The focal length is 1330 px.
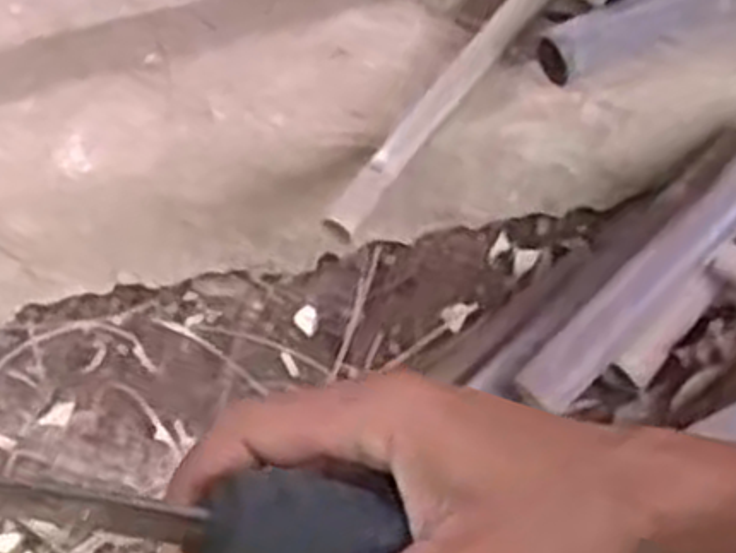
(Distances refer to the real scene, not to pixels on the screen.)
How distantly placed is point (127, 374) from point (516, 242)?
0.543m

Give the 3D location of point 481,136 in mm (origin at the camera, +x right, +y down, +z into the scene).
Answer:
(143, -176, 1651)

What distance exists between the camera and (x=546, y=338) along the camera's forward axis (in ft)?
5.425

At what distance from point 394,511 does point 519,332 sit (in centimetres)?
133.4

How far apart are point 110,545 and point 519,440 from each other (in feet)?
4.251

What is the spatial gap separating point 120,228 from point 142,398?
0.219 metres

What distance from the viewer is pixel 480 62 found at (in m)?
1.725

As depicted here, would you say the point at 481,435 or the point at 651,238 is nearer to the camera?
the point at 481,435

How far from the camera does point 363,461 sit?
15.17 inches

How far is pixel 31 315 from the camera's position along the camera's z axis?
1.710 m

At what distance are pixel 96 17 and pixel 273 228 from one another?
399 mm

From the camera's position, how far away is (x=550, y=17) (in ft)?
5.704

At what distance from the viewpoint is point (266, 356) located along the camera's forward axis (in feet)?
5.698

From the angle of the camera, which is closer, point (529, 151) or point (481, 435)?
point (481, 435)

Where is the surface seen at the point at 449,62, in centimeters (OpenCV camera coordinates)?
(10.7, -28.1, 172.6)

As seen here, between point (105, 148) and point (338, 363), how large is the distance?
411 millimetres

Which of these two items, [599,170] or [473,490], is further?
[599,170]

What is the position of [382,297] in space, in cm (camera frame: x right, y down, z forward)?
(2.0, 2.8, 179.2)

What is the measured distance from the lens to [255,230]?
1.701 meters

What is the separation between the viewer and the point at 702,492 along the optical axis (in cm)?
39.4

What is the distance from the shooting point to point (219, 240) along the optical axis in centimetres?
170.9
